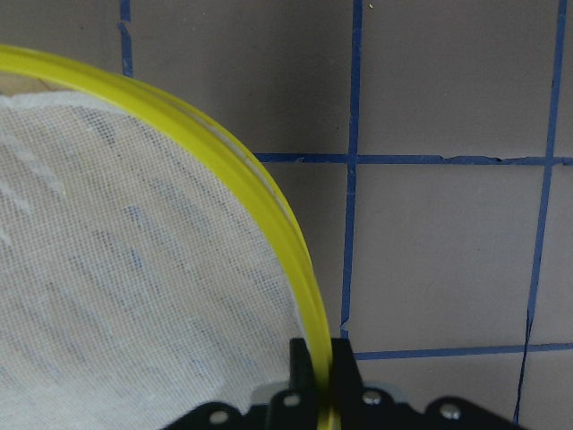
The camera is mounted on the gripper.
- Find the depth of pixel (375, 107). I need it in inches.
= 17.9
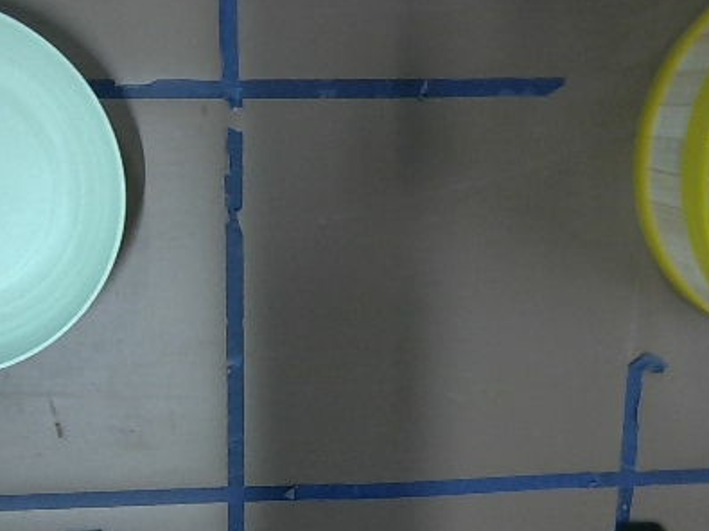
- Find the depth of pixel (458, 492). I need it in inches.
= 20.4
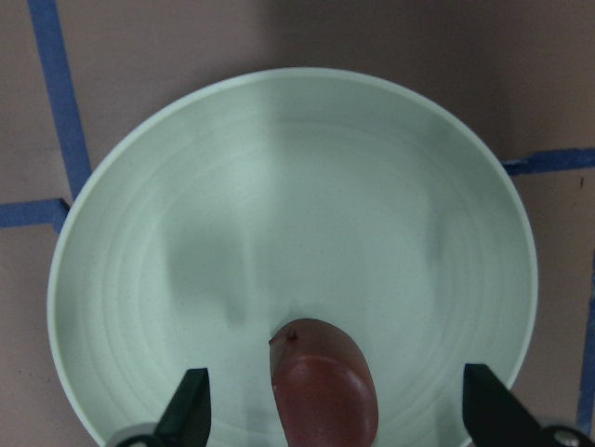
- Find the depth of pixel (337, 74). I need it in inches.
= 5.9
